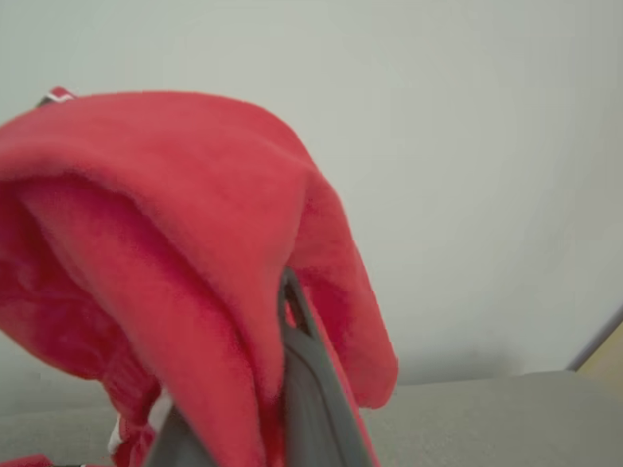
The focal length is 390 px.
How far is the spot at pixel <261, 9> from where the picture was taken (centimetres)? The camera is 26.6 centimetres from the spot at pixel <261, 9>.
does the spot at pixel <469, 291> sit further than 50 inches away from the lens nope
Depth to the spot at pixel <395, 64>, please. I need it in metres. Depth: 0.323 metres.
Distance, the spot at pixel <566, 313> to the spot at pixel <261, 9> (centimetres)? It comes to 63.8 centimetres.
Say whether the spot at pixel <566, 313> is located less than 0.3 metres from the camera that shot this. nope
